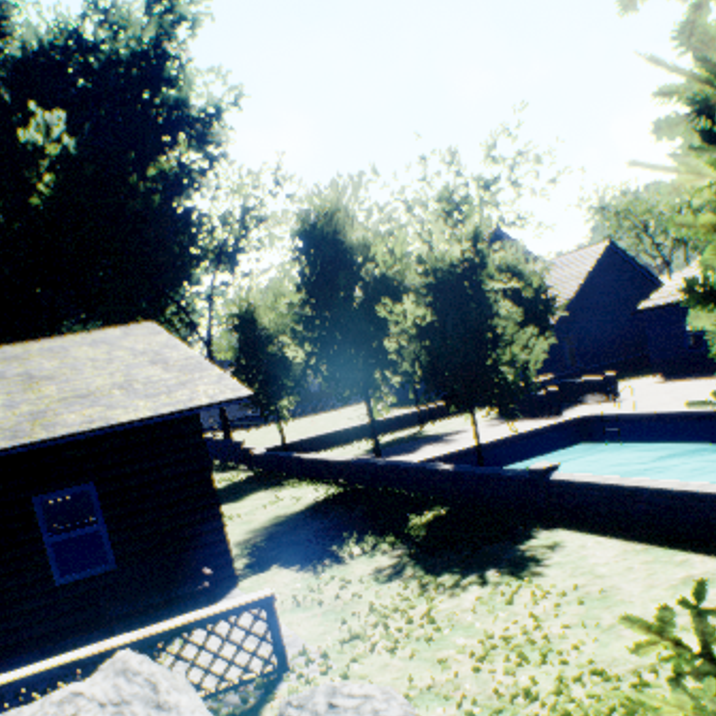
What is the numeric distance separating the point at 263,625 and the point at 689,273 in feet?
101

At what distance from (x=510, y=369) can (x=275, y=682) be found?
1058 centimetres

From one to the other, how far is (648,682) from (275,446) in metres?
26.2

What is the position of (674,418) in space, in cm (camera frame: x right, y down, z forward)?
(1021, 213, 2265)

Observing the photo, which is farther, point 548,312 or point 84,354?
point 548,312

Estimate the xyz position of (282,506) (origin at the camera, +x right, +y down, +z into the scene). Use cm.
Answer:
(-228, 448, 1979)

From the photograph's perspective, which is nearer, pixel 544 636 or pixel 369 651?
pixel 544 636

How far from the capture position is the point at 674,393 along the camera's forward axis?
90.2 ft

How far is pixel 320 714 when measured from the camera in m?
5.73

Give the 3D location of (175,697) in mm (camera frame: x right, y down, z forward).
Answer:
(-1563, 2907, 5357)

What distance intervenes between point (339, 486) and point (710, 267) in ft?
59.6

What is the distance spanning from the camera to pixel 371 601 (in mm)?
9684

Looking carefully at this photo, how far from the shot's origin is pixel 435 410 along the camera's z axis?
35489 millimetres

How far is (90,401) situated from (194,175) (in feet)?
160

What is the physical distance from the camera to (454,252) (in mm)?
15704

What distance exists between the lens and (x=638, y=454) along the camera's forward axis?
24.1 m

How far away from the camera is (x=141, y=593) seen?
1097 cm

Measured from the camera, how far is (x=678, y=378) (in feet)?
106

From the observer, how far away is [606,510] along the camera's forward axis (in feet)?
38.5

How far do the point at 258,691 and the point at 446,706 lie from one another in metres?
2.42

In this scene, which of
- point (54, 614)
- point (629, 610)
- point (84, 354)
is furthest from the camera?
point (84, 354)

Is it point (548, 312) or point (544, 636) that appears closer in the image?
point (544, 636)

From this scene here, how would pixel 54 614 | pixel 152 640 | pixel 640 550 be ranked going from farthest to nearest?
pixel 54 614, pixel 640 550, pixel 152 640
